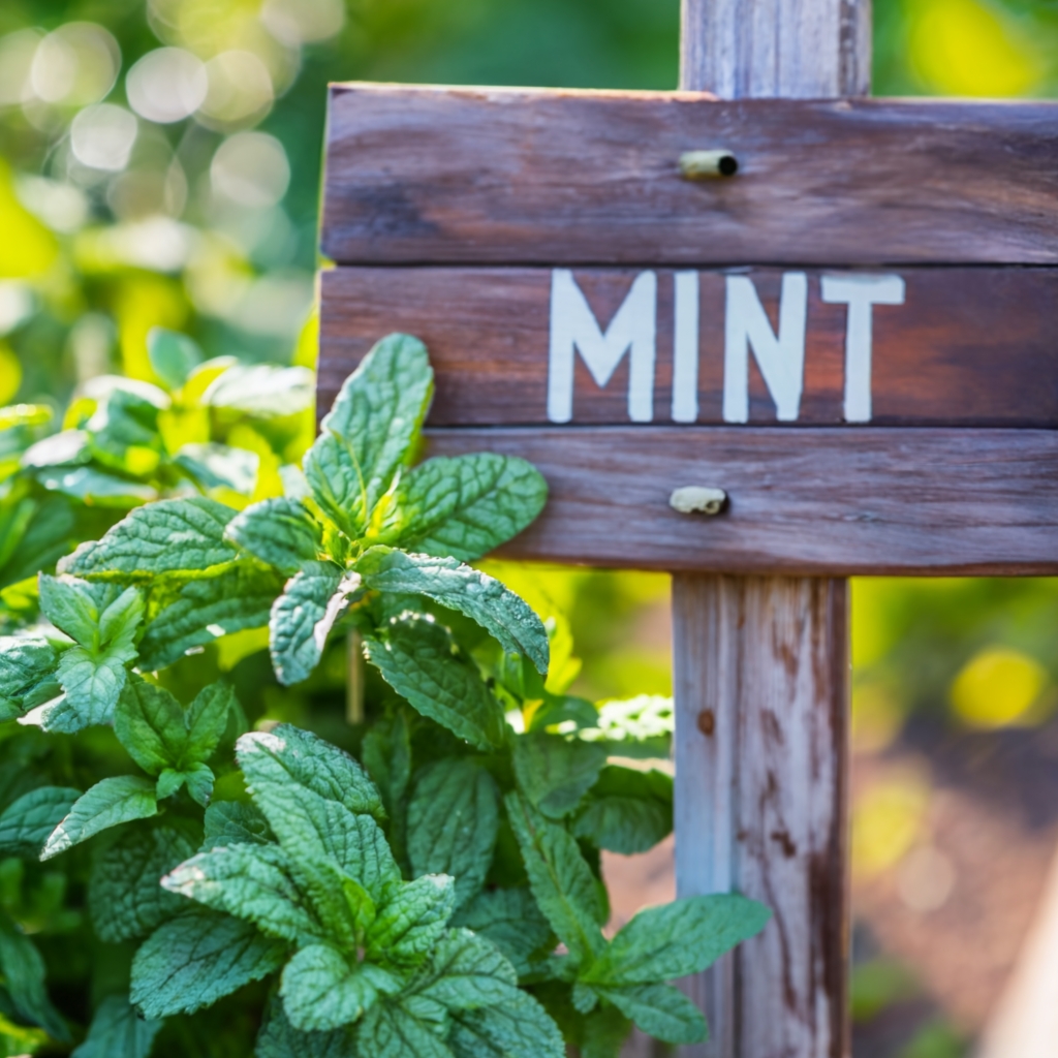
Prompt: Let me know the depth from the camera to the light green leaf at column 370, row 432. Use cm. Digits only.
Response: 41.4

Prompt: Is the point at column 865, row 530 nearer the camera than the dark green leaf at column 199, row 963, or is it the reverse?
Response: dark green leaf at column 199, row 963

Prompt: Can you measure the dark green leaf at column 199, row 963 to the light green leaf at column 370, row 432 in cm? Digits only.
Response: 14.1

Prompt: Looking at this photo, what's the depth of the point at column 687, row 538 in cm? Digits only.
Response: 43.0

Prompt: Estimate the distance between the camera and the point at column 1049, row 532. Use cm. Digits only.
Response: 42.4

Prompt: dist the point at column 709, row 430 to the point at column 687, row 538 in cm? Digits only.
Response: 3.1

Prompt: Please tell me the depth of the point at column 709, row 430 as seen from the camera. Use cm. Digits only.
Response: 43.3

